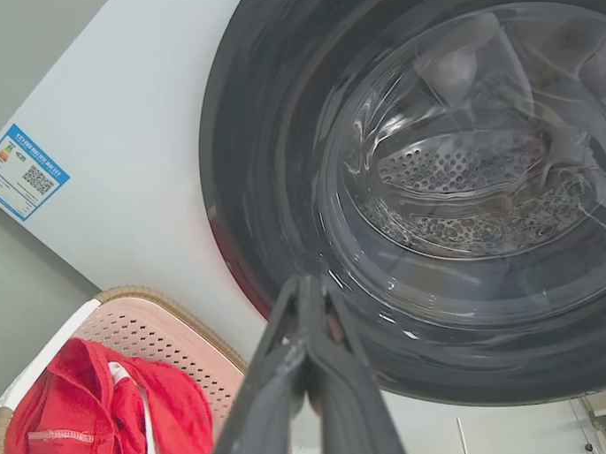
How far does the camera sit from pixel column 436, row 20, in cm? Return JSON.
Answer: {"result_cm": 30.6}
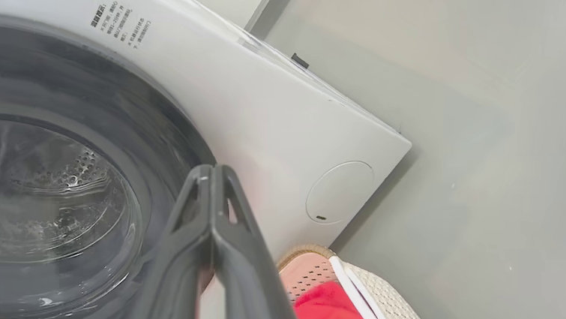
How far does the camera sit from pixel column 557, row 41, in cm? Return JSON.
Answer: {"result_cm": 50.1}
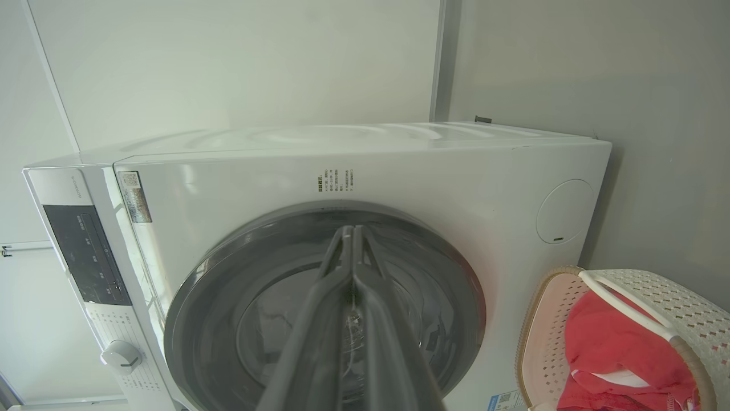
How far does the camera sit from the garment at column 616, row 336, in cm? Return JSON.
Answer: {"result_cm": 34.4}
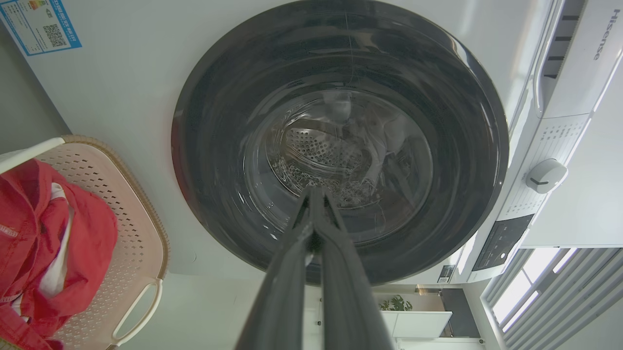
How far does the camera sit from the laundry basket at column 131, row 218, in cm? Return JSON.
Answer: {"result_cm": 41.2}
